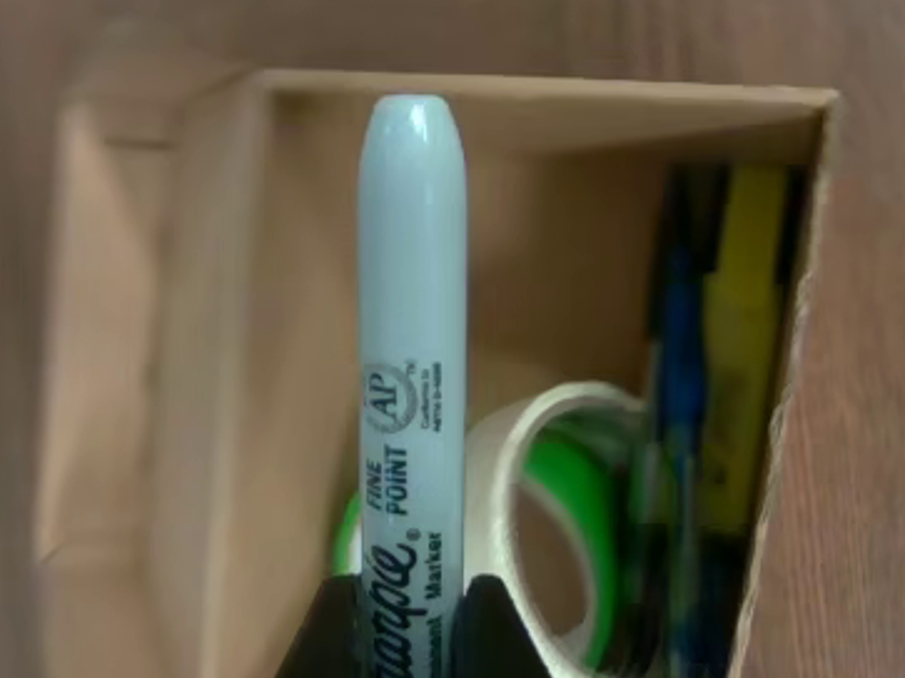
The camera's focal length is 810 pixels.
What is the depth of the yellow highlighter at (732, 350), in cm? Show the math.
Physical span ≈ 1.8 cm
Endpoints: (706, 349), (773, 352)
Apparent span = √((773 - 706)² + (352 - 349)²) = 67 px
Depth = focal length × physical span / apparent span = 810 × 1.8 / 67 = 21.8 cm
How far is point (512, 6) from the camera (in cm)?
27.5
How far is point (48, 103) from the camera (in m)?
0.364
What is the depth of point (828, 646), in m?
0.251
